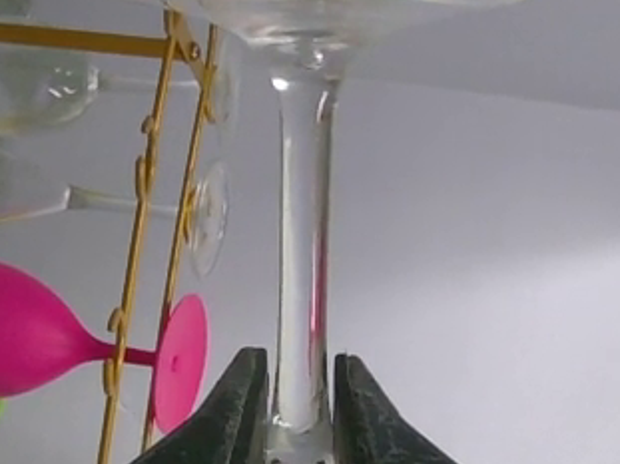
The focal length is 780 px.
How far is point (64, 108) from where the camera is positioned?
0.466 meters

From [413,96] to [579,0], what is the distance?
0.902 feet

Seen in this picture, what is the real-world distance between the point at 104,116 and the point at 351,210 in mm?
340

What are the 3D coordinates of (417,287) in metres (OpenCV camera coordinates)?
(0.133, 0.069, 0.964)

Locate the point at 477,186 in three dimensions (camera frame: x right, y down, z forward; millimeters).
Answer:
(212, -58, 993)

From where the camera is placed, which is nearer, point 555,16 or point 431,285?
point 555,16

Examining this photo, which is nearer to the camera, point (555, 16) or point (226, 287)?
point (555, 16)

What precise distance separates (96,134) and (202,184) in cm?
62.4

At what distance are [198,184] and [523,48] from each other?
593mm

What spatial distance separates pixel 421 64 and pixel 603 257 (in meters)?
0.332

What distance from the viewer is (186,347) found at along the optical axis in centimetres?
42.0

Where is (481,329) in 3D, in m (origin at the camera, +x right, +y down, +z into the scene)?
(0.210, 0.120, 0.955)

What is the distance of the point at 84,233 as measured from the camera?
0.973 m

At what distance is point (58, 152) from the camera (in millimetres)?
997

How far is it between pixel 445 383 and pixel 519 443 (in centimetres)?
11.3

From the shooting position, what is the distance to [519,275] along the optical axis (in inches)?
38.22

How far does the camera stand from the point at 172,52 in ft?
1.167

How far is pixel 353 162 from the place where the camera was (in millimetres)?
998

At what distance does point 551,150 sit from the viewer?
1.005 meters

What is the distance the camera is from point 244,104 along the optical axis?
101.4 cm

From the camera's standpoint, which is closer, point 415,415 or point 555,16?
point 555,16
